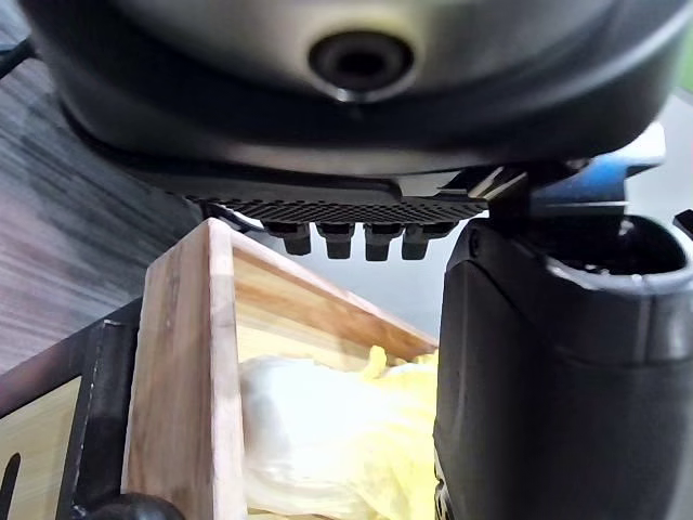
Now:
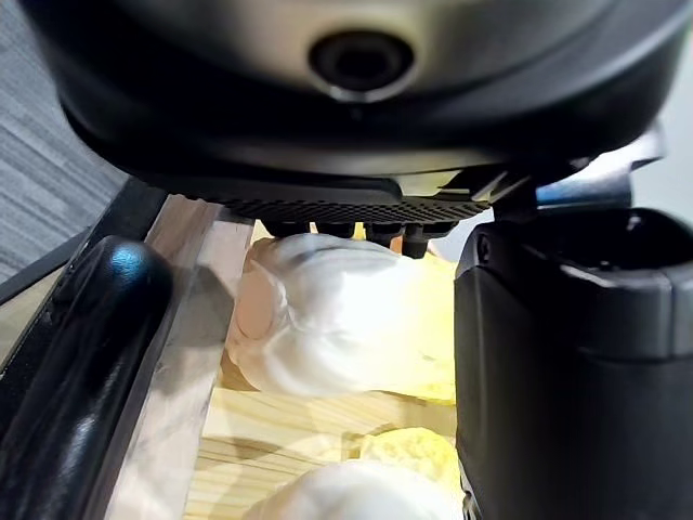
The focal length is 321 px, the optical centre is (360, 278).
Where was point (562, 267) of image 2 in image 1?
on the gripper
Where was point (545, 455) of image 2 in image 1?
on the gripper
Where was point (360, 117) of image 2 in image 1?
on the gripper
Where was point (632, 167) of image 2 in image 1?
on the gripper
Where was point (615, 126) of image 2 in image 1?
on the gripper
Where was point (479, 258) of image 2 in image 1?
on the gripper
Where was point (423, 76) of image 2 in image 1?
on the gripper
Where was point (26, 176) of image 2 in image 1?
out of view
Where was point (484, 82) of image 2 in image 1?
on the gripper
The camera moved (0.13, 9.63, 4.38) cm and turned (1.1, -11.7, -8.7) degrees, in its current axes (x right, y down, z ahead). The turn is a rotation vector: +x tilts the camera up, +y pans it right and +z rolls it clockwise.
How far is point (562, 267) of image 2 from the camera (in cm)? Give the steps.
Match in image 1: it moves with the camera, so can't triangulate
Depth ≈ 4.7 cm
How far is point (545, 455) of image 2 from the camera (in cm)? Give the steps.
Match in image 1: it moves with the camera, so can't triangulate
Depth ≈ 5.3 cm
